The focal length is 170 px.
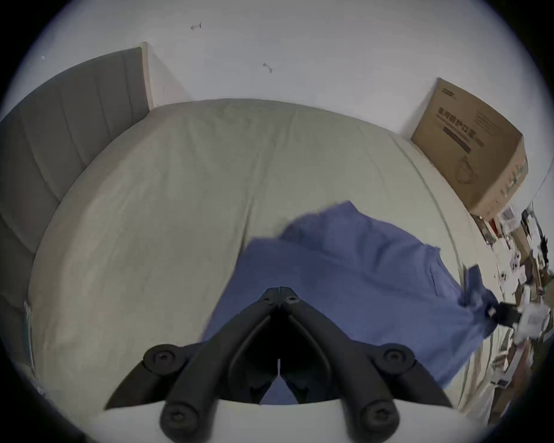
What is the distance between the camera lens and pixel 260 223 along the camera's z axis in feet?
0.768

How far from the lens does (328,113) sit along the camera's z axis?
0.647m

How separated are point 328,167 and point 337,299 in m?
0.269

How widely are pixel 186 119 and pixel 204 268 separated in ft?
1.709

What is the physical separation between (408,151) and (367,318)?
2.566ft

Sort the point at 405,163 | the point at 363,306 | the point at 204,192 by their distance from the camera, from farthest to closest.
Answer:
the point at 405,163
the point at 204,192
the point at 363,306

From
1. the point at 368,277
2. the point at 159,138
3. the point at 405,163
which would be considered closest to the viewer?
the point at 368,277

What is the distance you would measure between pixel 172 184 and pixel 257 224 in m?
0.176

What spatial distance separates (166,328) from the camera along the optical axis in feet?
0.437

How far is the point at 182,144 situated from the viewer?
34.1 centimetres

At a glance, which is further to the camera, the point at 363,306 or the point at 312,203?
the point at 312,203

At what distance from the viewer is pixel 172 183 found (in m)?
0.259

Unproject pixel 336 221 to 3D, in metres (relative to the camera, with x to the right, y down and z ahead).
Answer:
(0.091, 0.000, 0.246)

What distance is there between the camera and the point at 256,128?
16.69 inches

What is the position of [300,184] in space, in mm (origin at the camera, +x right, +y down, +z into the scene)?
(42, -66, 295)

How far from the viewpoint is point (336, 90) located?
60.9cm

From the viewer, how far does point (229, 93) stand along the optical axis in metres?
0.615

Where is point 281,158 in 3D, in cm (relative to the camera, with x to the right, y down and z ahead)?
(1.0, -13.2, 33.9)

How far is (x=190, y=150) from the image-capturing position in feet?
1.072

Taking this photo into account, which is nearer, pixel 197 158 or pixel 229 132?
pixel 197 158

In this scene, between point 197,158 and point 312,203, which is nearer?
point 312,203

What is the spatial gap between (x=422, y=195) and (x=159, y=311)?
616 mm

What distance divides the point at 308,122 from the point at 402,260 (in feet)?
1.660
